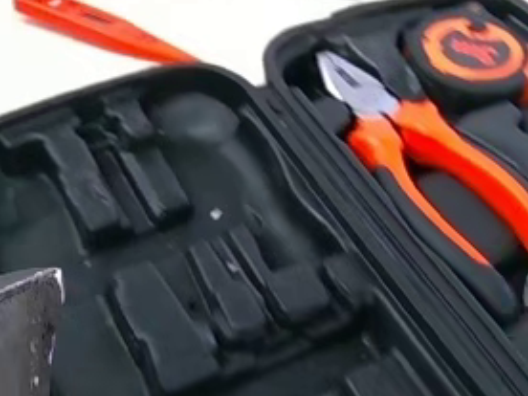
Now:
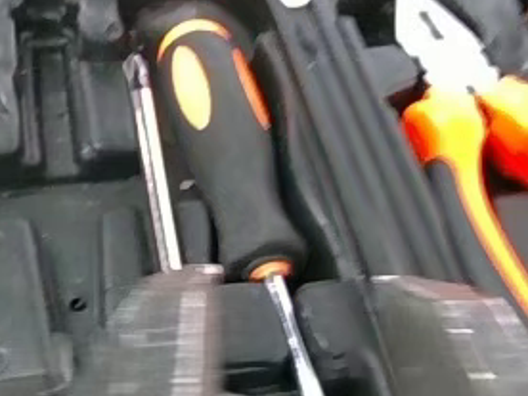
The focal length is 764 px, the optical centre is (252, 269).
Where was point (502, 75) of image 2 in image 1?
[400, 100]
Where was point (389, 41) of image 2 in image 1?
[324, 94]
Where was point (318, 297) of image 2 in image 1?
[335, 263]
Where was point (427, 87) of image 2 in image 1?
[357, 119]
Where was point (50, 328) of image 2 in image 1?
[192, 319]
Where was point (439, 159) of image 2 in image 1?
[378, 165]
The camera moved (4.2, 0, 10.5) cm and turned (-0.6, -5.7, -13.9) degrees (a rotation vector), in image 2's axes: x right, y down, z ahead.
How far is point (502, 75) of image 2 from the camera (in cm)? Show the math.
Match in image 1: (400, 100)
Lens distortion: small
Without the rotation = (400, 100) rotated by (0.6, 5.7, 13.9) degrees = (519, 138)
Parallax in y = 138 - 75 = 63 px
Pixels from centre = 138 - 269 = -131 px
Depth = (focal length * move down - pixels from centre * move ahead) / parallax = (764 * 0 - (-131) * 10.5) / 63 = (0 - (-1375.5)) / 63 = 1375.5 / 63 = 21.8 cm
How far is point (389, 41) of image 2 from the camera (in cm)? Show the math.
Match in image 1: (324, 94)
Lens distortion: small
Without the rotation = (324, 94) rotated by (0.6, 5.7, 13.9) degrees = (443, 115)
Parallax in y = 115 - 41 = 74 px
Pixels from centre = 115 - 269 = -154 px
Depth = (focal length * move down - pixels from centre * move ahead) / parallax = (764 * 0 - (-154) * 10.5) / 74 = (0 - (-1617)) / 74 = 1617 / 74 = 21.9 cm
